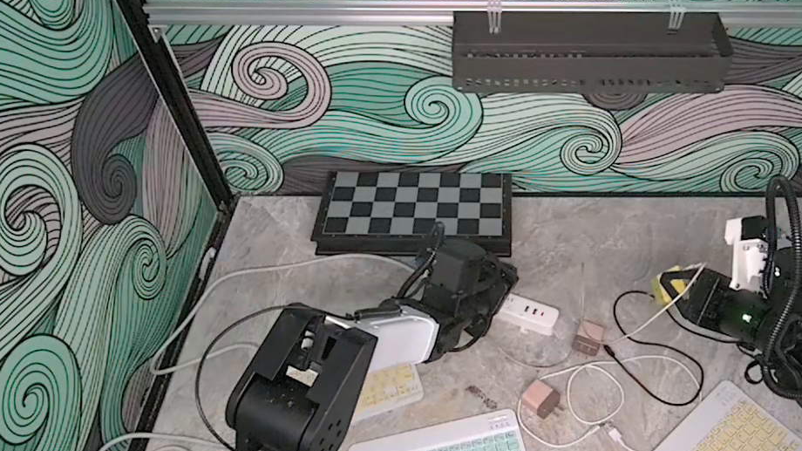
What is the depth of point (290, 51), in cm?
105.1
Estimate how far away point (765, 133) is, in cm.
118.3
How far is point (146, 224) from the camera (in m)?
1.024
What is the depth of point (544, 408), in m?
0.937
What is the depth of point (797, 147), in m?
1.211
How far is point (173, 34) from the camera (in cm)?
101.7
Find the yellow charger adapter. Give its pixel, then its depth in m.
(662, 297), 0.822 m
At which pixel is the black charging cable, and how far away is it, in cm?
(629, 291), 108.6 cm
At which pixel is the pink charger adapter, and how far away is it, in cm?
(540, 398), 94.0 cm
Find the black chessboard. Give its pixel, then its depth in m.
(355, 213), 1.166 m
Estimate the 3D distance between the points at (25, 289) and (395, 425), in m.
0.499
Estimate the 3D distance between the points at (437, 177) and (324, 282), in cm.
29.4
